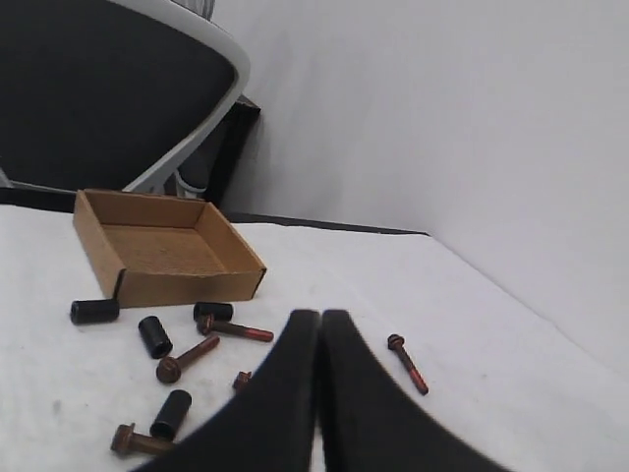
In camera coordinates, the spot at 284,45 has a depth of 1487 mm.
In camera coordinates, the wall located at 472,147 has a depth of 950 mm.
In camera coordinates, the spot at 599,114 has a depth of 773 mm.
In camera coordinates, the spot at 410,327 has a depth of 608 mm.
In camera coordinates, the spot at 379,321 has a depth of 593 mm.
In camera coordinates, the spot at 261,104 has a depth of 1562 mm.
